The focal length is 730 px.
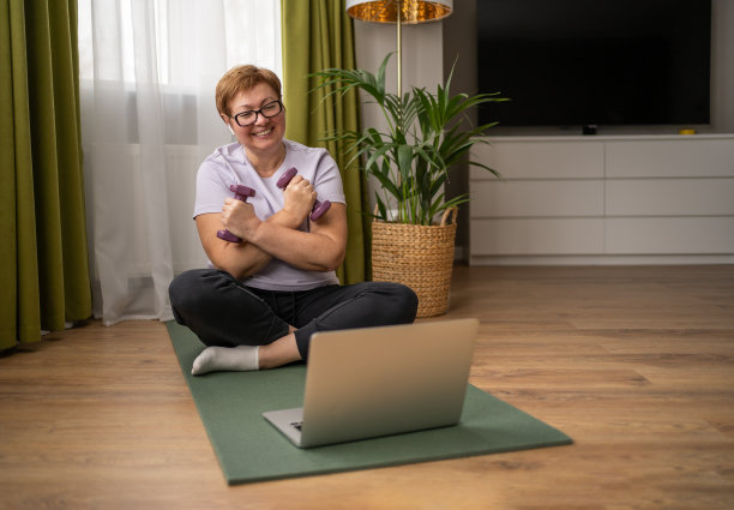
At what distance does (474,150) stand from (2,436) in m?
3.29

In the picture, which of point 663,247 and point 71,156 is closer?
point 71,156

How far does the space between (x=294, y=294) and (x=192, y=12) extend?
4.75 feet

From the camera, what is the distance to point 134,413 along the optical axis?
5.24ft

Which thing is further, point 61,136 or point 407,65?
point 407,65

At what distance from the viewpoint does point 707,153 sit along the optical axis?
4.22 metres

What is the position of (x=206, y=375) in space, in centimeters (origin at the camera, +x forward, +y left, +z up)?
(189, 41, -31)

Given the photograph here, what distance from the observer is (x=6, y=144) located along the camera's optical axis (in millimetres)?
2156

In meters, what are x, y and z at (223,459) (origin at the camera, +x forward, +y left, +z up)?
(1.29, 0.25, -0.36)

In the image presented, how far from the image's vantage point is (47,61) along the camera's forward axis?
2.32 meters

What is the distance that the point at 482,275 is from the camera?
3.90m

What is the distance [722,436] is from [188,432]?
1044mm

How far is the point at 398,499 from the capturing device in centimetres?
113

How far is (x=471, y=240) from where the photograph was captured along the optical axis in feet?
14.1

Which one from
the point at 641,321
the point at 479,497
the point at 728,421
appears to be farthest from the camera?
the point at 641,321

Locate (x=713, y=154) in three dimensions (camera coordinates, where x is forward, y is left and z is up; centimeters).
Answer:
(422, -200, 58)

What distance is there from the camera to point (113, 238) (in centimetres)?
273

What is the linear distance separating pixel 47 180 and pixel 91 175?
354mm

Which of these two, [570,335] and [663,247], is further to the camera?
[663,247]

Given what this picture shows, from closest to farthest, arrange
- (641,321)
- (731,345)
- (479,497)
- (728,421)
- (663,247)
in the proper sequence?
1. (479,497)
2. (728,421)
3. (731,345)
4. (641,321)
5. (663,247)

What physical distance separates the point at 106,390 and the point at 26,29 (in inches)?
49.4

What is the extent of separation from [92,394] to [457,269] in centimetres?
273

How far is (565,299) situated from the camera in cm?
309
